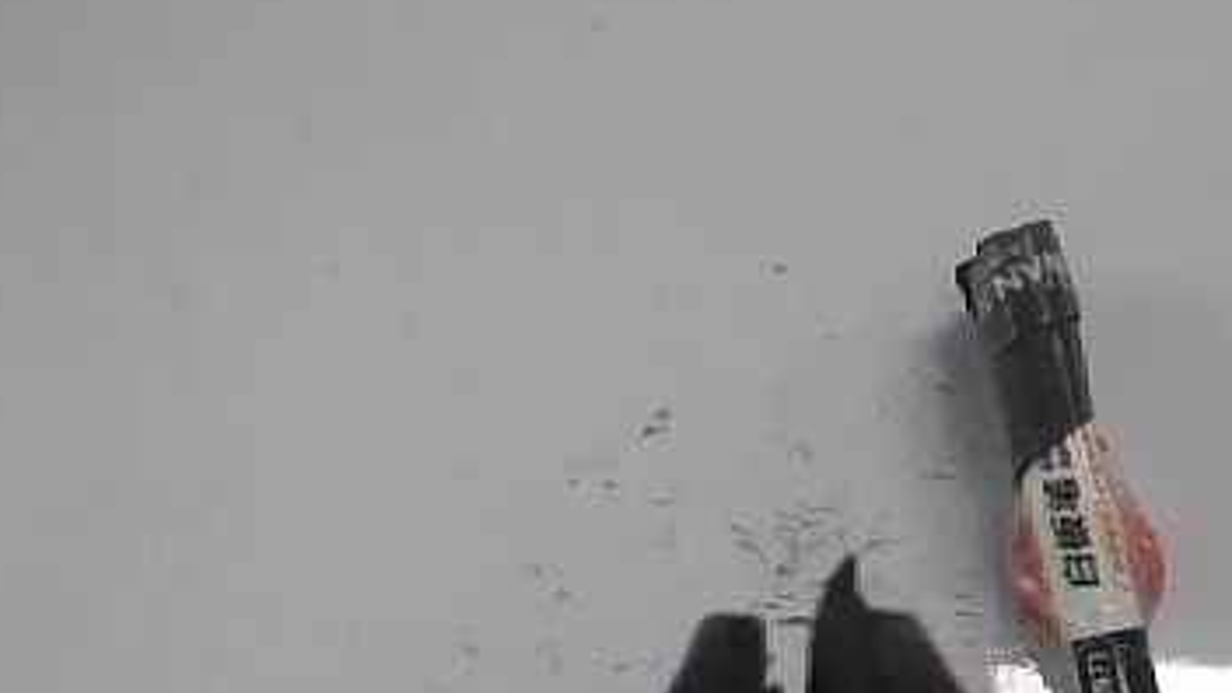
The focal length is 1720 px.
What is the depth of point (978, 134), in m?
0.365
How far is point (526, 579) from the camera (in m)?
0.345
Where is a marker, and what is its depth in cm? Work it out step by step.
Position in the image: (1083, 554)
Opposite edges: (1020, 603), (1162, 555)
Size in the image = sqrt((1162 - 1020)^2 + (603 - 555)^2) = 150 px
True size: about 2.9 cm
Distance = focal length * true size / size in the image = 1720 * 2.9 / 150 = 33.3 cm
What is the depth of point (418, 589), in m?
0.346
